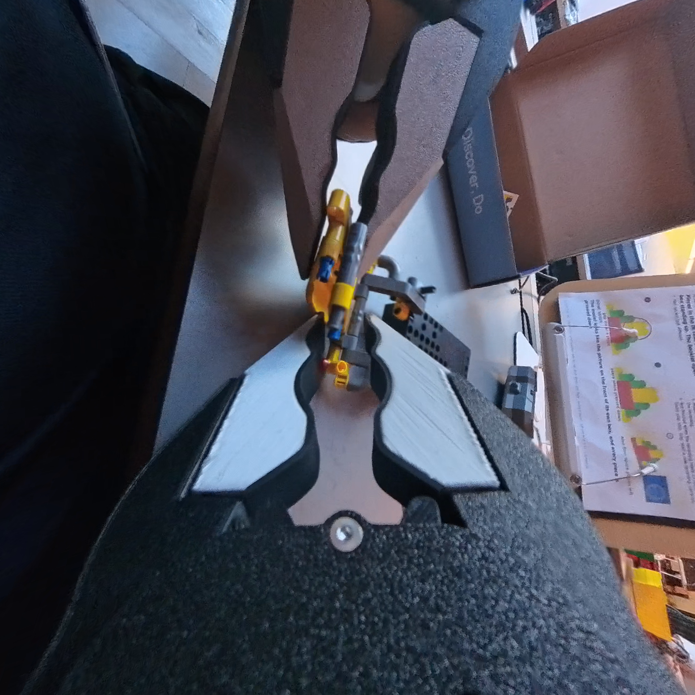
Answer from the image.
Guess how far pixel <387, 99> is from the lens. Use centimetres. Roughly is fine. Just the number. 11
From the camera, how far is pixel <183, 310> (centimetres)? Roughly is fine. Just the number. 12
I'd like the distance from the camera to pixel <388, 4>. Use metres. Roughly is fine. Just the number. 0.11
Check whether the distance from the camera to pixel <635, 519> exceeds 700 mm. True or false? false
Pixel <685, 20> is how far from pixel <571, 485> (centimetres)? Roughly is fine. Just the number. 67
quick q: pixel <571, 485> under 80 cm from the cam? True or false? true
